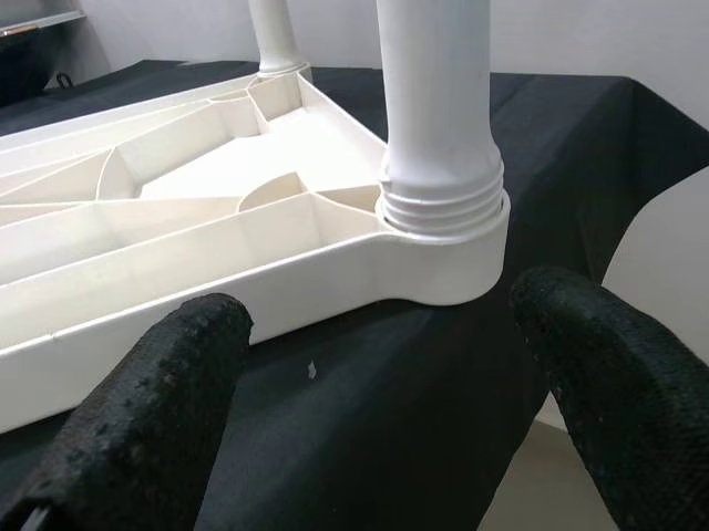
1. Which is closer: the spot at (380,332), the spot at (655,344)? Tell me briefly.
That would be the spot at (655,344).
2. Compute the depth of the socket at (442,204) in camera coordinates. Use cm. Tell me briefly.
Roughly 19.7 cm from the viewpoint.
3. how far away is the spot at (587,167) from the camera in this shot
Use cm. Tell me briefly.
Around 34.9 cm.
4. How far does the spot at (622,101) lie from the point of view of this shot in cm? Tell me briefly.
Around 39.1 cm.
5. Compute the depth of the spot at (417,112) in camera coordinates. Use cm. Tell me briefly.
18.5 cm from the camera.
6. Could you estimate how far the spot at (412,261) is from the camera in cm? Tell me briefly.
That's 20.7 cm.
7. depth of the spot at (43,81)
Use cm. Tell me briefly.
I'd say 84.3 cm.
